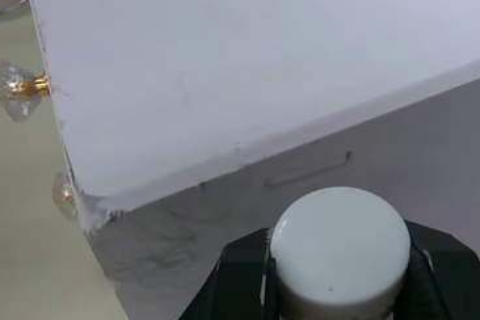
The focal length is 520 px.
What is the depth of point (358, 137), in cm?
10.5
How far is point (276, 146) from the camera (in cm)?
10.1
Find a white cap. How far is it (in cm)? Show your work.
Pixel: (341, 240)
Edge pixels: (270, 248), (408, 251)
Size in the image = sqrt((408 - 270)^2 + (251 - 248)^2) = 138 px
True size: about 2.2 cm
Depth = focal length * true size / size in the image = 520 * 2.2 / 138 = 8.3 cm
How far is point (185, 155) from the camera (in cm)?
10.2
